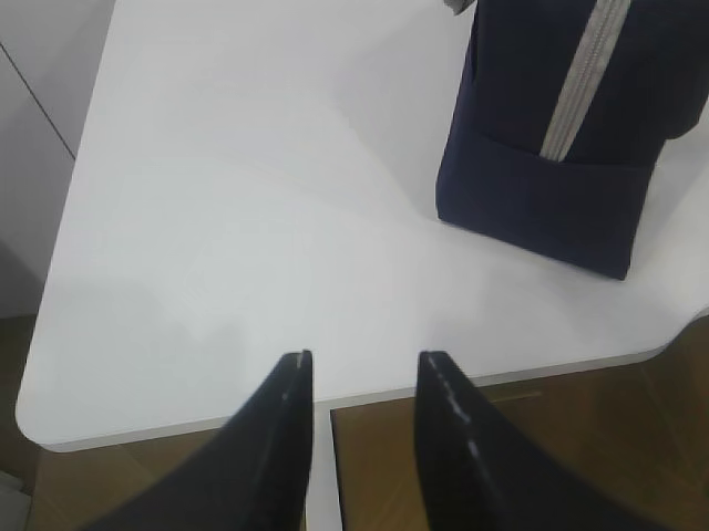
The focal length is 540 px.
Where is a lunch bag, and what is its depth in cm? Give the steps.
Location: (554, 145)
Opposite edges: (458, 94), (666, 140)
Apparent span = √((666 - 458)² + (140 - 94)²) = 213 px
Physical span ≈ 11.7 cm
Depth = focal length × physical span / apparent span = 540 × 11.7 / 213 = 29.7 cm
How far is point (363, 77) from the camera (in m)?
0.528
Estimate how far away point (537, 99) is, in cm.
29.5
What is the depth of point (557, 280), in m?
0.382
